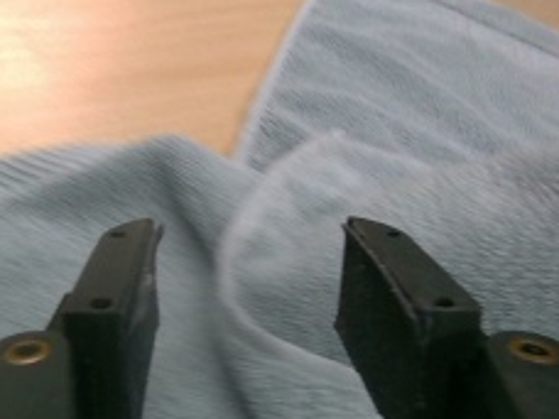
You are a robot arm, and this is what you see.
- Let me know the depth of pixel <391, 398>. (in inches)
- Approximately 3.3 in.
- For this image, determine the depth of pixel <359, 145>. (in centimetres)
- Approximately 24.7 cm.
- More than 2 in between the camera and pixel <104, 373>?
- Yep.
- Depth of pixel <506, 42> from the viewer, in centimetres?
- Approximately 41.1 cm.
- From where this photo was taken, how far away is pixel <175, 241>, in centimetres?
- Approximately 17.4 cm.
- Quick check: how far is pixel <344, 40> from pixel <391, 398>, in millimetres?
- Approximately 264 mm.
